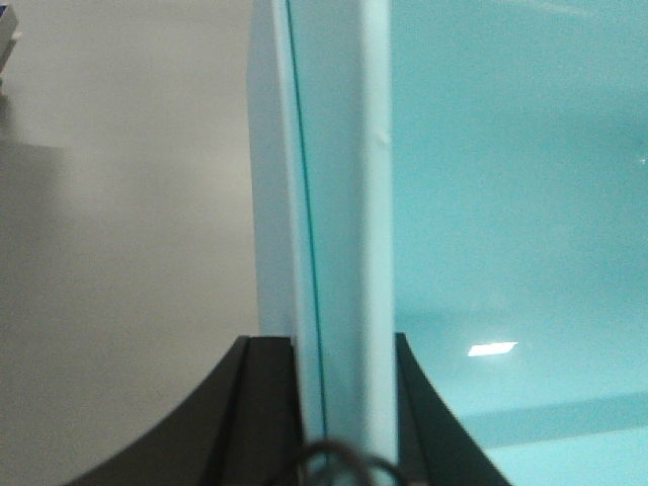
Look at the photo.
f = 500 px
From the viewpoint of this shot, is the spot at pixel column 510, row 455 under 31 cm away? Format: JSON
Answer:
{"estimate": true}
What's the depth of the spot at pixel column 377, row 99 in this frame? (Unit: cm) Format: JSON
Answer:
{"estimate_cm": 7}
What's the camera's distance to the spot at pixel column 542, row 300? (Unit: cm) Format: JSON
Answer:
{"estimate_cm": 21}
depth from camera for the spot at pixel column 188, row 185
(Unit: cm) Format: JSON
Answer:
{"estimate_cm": 143}
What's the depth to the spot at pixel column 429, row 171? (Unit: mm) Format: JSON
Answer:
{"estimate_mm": 204}
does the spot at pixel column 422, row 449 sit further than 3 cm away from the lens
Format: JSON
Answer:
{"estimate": true}
